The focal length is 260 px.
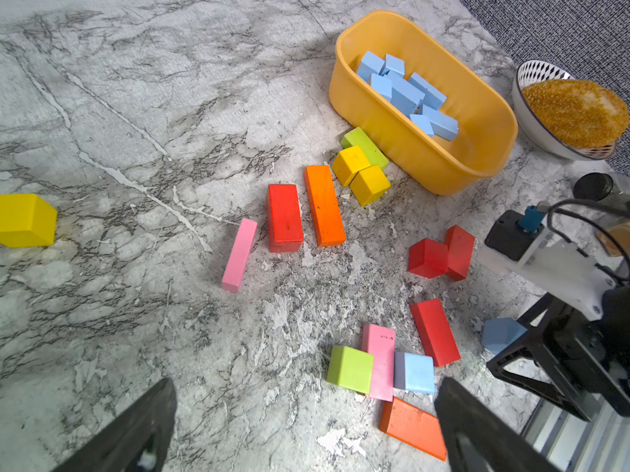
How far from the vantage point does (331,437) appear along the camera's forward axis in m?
0.22

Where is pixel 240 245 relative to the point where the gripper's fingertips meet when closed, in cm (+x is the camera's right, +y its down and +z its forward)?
(-6.0, -4.4, 13.4)

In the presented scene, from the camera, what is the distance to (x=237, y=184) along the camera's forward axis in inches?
10.96

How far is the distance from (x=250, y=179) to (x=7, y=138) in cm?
21.6

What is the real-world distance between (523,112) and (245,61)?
429mm

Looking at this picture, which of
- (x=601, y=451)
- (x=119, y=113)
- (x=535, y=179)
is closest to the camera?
(x=119, y=113)

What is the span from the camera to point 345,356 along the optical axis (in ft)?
0.72

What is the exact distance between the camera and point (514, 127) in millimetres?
351

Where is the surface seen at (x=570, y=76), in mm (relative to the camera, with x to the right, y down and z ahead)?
(466, -275, 514)

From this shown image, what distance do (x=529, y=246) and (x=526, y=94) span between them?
374mm

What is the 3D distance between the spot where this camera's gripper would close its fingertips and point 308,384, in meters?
0.15

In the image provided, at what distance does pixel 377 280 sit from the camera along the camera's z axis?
0.29 metres

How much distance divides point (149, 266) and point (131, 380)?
8.4 centimetres

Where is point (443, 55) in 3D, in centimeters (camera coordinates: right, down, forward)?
(17.4, -23.1, 37.4)

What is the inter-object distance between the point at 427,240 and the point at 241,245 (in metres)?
0.19

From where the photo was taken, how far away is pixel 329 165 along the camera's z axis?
32.4 cm

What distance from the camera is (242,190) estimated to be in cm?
27.8

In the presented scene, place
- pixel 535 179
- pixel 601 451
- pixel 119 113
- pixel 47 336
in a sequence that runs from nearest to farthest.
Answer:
pixel 47 336 < pixel 119 113 < pixel 601 451 < pixel 535 179

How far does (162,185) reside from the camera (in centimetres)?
25.3

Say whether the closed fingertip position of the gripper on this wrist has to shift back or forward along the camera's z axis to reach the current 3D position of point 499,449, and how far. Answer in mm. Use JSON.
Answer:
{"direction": "back", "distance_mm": 35}

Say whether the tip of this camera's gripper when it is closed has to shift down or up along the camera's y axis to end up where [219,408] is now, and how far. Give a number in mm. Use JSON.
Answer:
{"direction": "down", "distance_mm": 77}

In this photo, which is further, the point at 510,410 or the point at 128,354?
the point at 510,410

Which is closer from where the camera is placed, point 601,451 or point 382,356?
point 382,356

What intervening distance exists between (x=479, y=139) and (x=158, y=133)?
0.42m

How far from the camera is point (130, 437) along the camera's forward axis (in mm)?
72

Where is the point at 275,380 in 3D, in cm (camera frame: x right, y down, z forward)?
(-3.4, 11.6, 22.4)

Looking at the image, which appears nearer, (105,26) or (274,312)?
(274,312)
